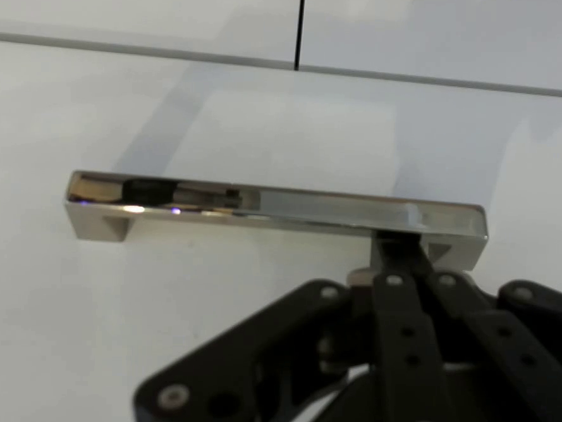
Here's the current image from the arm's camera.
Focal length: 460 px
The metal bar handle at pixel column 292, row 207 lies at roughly 15.8cm from the camera.
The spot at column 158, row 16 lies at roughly 22.1cm from the camera.
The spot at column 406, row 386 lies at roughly 7.9cm from the camera.
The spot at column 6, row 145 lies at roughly 19.5cm from the camera.
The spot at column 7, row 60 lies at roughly 21.0cm from the camera.
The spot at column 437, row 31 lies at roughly 22.6cm from the camera.
